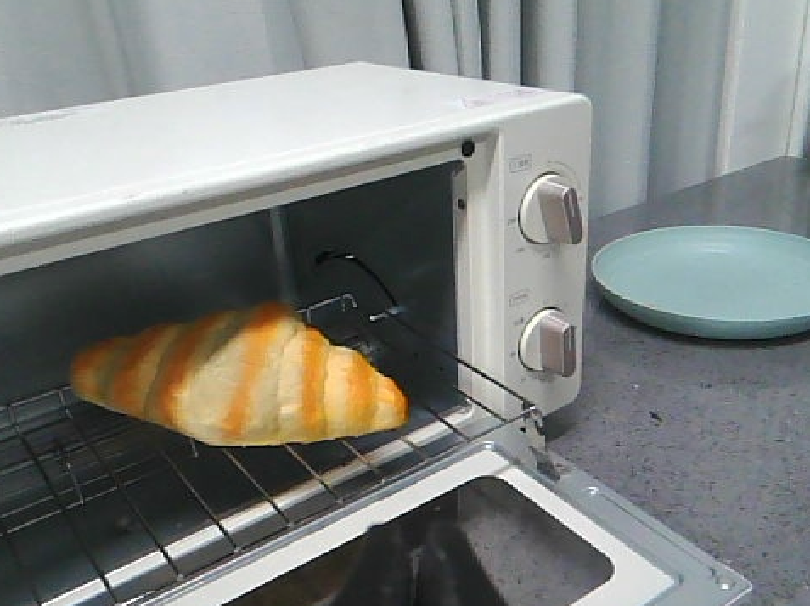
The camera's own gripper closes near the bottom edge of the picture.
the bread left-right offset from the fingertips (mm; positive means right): -75
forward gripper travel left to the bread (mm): 244
